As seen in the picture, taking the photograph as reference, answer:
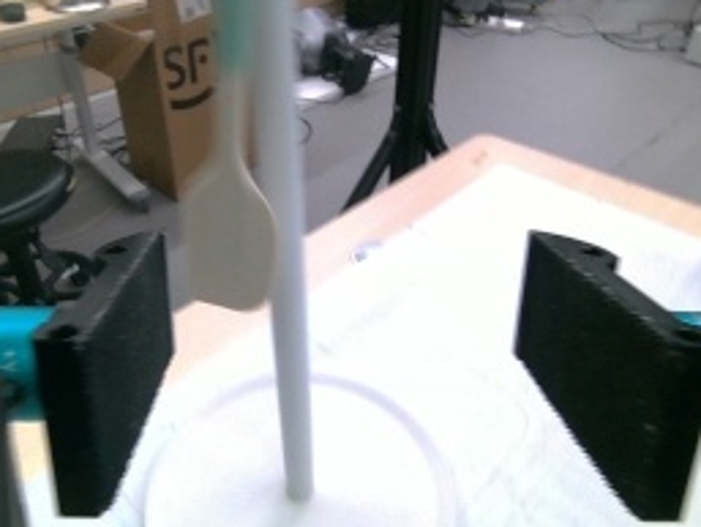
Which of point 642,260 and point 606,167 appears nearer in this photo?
point 642,260

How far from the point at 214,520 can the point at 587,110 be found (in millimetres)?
2608

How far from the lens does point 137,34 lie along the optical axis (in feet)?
5.28

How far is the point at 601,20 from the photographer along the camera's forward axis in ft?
12.08

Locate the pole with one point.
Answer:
[287, 271]

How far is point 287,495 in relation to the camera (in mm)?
397

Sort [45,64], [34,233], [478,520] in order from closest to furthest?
1. [478,520]
2. [34,233]
3. [45,64]

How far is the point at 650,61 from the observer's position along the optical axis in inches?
121.90

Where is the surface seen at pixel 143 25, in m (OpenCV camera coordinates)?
(-0.599, -0.686, 1.631)

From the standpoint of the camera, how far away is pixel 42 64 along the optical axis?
1806 mm

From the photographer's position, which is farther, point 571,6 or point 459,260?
point 571,6

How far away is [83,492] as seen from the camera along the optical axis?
0.08 meters

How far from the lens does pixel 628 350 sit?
3.48 inches

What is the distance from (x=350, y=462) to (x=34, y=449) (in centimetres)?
23.9

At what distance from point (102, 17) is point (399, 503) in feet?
4.75

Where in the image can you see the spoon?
(235,208)

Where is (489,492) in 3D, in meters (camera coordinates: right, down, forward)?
(0.094, 0.158, 0.426)

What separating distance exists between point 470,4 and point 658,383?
3.91 metres

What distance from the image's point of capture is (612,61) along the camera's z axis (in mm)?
3098
